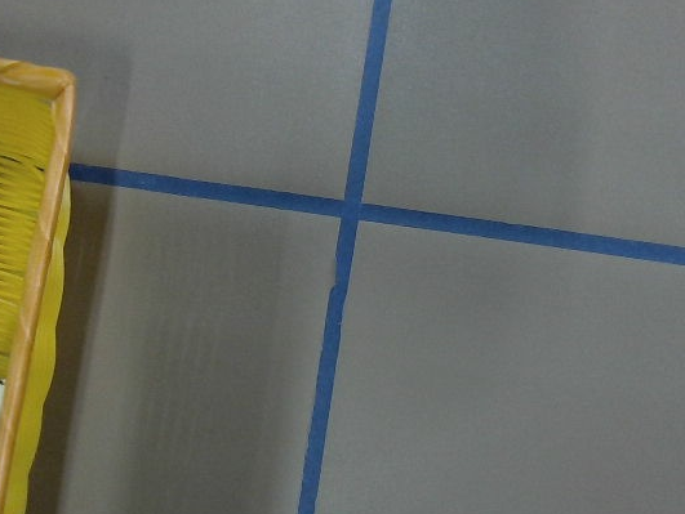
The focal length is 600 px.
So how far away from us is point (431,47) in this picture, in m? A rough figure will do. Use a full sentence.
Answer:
Point (431,47) has a depth from the camera of 0.35 metres.
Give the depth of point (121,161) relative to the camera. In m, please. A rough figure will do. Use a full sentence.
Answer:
Measured from the camera, point (121,161) is 0.35 metres away.
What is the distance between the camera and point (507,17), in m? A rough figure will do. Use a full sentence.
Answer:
The photo places point (507,17) at a depth of 0.35 metres.
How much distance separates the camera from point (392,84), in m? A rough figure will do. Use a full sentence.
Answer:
Point (392,84) sits 0.35 metres from the camera.
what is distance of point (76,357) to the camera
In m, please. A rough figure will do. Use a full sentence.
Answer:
From the lens, point (76,357) is about 0.35 metres away.
